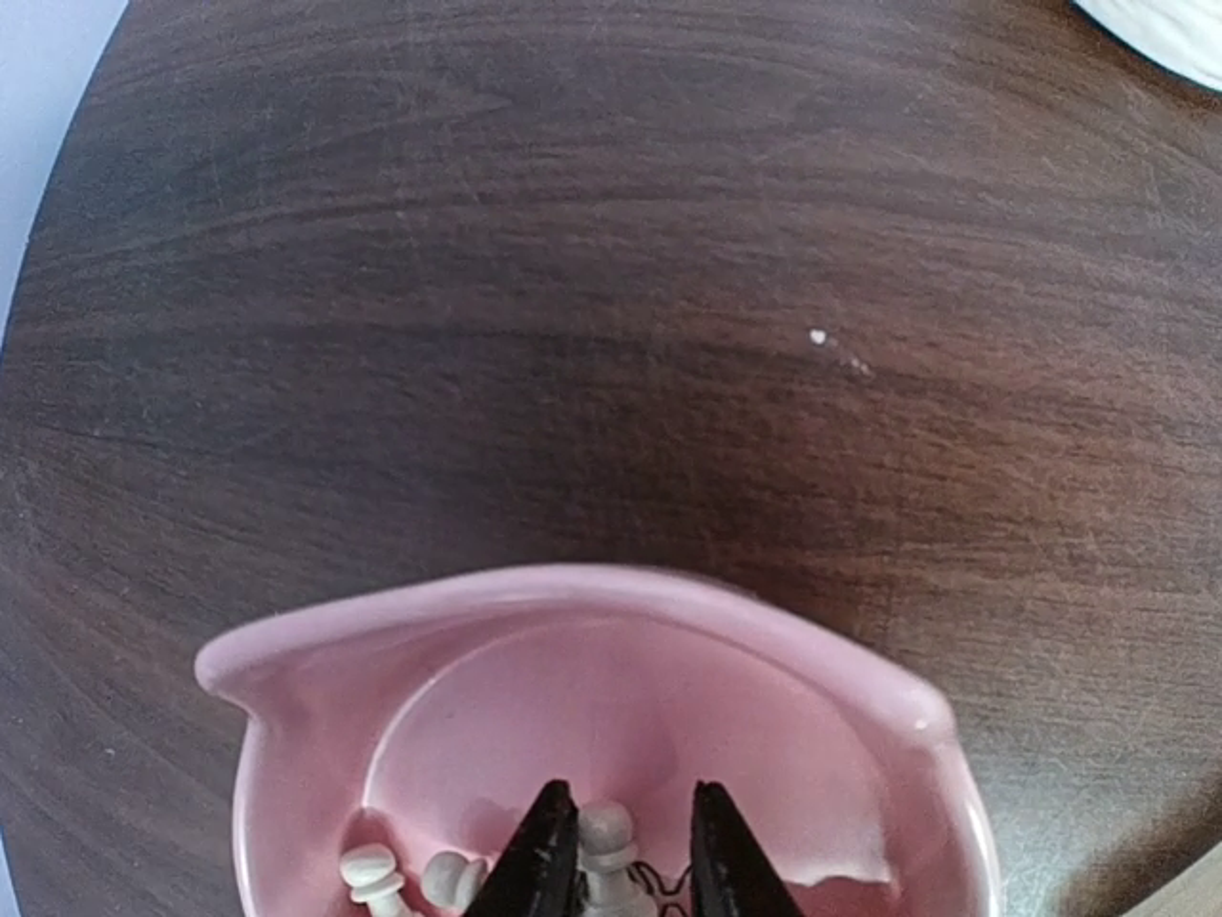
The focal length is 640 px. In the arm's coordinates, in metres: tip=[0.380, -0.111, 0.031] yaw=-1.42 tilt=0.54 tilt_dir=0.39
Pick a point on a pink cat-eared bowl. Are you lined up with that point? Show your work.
Pink cat-eared bowl: at (413, 711)
Going straight down, the gripper lands at: (645, 782)
Error right in the image ≈ -0.044 m
Error up in the image ≈ 0.010 m
Image right, in the arm's axes = (cos(yaw), sin(yaw)) = (cos(-1.42), sin(-1.42)) = (0.150, -0.989)
Image up, in the arm's axes = (-sin(yaw), cos(yaw)) = (0.989, 0.150)
Move = error right × image right + error up × image up = -0.044 × (0.150, -0.989) + 0.010 × (0.989, 0.150) = (0.003, 0.045) m
Target = tip + move = (0.380, -0.111) + (0.003, 0.045) = (0.383, -0.066) m
Distance to move = √(0.003² + 0.045²) = 0.045 m
Lined up (within 0.02 m)? 0.045 ≥ 0.02, so no
